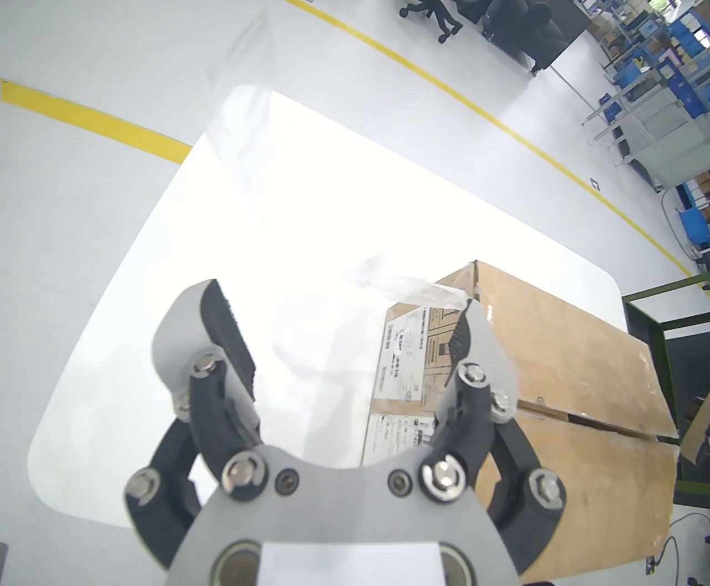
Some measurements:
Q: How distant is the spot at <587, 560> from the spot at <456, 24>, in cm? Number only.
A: 341.6
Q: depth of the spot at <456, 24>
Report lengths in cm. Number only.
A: 218.1
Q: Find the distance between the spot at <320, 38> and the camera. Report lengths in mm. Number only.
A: 1521
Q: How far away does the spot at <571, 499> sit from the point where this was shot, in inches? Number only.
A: 7.8
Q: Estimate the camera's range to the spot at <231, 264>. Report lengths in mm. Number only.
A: 321
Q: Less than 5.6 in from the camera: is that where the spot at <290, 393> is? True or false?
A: false
